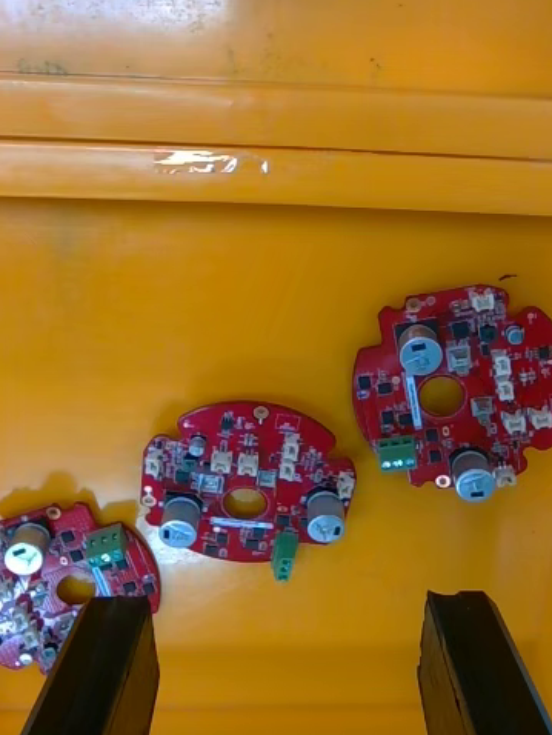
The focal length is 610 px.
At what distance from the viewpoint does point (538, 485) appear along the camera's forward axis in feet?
0.927

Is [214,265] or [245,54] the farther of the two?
[214,265]

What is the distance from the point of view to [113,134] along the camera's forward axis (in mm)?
160

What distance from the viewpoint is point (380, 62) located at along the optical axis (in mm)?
211

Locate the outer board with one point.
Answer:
(45, 583)

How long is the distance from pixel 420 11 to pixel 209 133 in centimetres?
10.4

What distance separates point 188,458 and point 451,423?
0.112 m

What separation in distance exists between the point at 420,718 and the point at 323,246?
264 millimetres

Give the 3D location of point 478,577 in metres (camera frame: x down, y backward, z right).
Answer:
(0.104, -0.303, 0.101)

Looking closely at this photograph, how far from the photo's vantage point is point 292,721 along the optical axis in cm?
33.3

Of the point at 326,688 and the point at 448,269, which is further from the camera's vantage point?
the point at 326,688

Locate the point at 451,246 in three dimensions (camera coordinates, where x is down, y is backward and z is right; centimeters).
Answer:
(-4.8, -23.7, 7.0)

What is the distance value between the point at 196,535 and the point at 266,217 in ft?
0.447

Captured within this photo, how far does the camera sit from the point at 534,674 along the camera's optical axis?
323 mm

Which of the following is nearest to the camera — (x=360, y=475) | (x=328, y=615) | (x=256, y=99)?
(x=256, y=99)

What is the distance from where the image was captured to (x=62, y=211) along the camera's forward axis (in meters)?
0.230

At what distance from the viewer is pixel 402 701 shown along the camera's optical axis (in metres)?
0.335

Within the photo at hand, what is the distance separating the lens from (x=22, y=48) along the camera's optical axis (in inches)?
8.21
